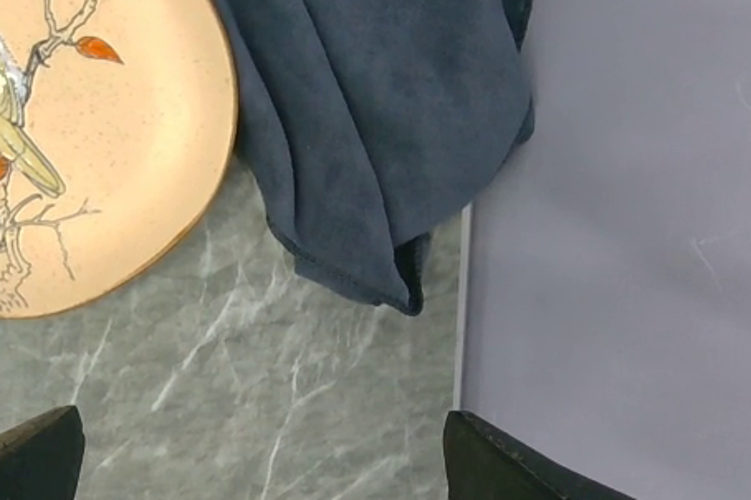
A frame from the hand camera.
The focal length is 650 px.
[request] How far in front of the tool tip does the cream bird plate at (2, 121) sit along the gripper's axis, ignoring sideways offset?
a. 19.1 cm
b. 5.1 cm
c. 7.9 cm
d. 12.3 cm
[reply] a
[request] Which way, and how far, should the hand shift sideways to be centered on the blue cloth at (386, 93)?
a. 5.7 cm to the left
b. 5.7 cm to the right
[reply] b
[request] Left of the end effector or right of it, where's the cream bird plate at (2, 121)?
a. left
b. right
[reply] a
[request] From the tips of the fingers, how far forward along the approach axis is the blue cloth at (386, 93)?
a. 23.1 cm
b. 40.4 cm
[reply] a
